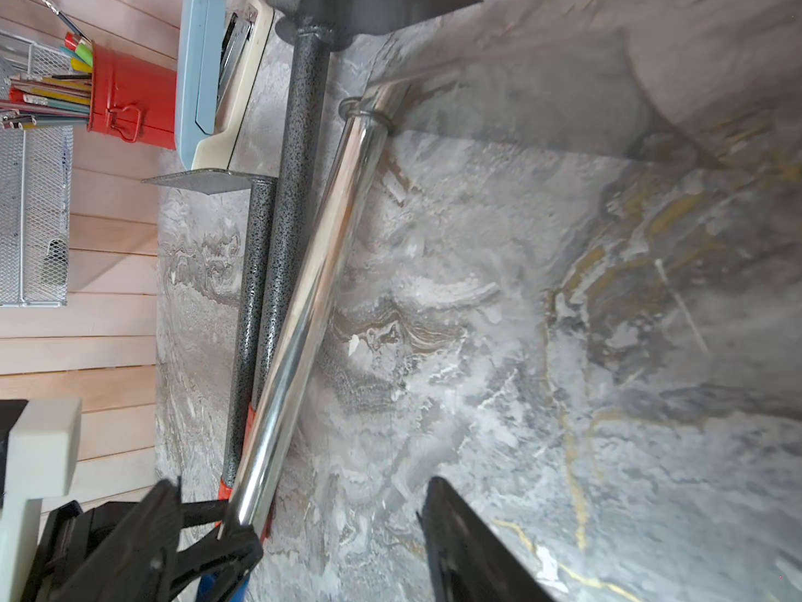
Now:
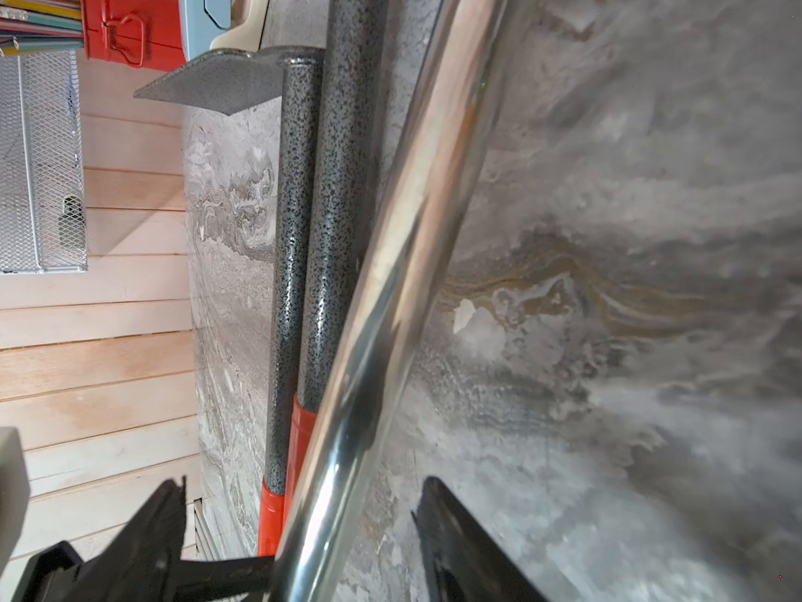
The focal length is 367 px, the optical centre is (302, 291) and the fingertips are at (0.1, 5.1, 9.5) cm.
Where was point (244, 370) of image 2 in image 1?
[206, 395]
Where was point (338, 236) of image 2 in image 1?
[282, 293]
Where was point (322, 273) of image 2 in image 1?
[271, 316]
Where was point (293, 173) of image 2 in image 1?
[255, 249]
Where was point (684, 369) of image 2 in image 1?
[436, 367]
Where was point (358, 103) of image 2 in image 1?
[296, 214]
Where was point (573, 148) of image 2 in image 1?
[398, 257]
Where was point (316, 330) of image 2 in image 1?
[266, 355]
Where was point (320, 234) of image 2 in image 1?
[270, 290]
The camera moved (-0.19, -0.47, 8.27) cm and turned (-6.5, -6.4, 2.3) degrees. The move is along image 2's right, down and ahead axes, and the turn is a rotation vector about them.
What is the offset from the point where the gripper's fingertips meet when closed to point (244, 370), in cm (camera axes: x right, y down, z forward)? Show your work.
Match in image 1: (206, 395)
Lens distortion: small, but non-square pixels can throw off triangulation
Depth by eye ≈ 35.0 cm
Right of the camera ≈ -5.5 cm
Down from the camera ≈ 7.0 cm
From the fingertips = (right, down, depth) − fingertips = (-5.5, 7.0, 35.0) − (0.1, 5.1, 9.5) = (-5.6, 1.9, 25.5) cm
Between the fingers? no
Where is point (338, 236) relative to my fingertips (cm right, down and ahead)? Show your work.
Match in image 1: (282, 293)
Lens distortion: small
With the camera's turn undone = (282, 293) rotated by (6.5, 6.4, -2.3) degrees = (322, 251)
Shift in x = 322 − 338 = -16 px
Pixels from centre = 322 − 302 = 20 px
Depth = (focal length × move right − pixels from centre × move ahead) ÷ shift = (367 × (-0.19) − 20 × 8.27) ÷ (-16) = (-69.73 − 165.4) ÷ (-16) = -235.13 ÷ (-16) = 14.7 cm
Right of the camera = (x − centre x) × depth ÷ focal length = (338 − 302) × 14.7 ÷ 367 = 1.4 cm
Down from the camera = (y − centre y) × depth ÷ focal length = (236 − 291) × 14.7 ÷ 367 = -2.2 cm
From the fingertips = (right, down, depth) − fingertips = (1.4, -2.2, 14.7) − (0.1, 5.1, 9.5) = (1.3, -7.3, 5.2) cm
Between the fingers? no
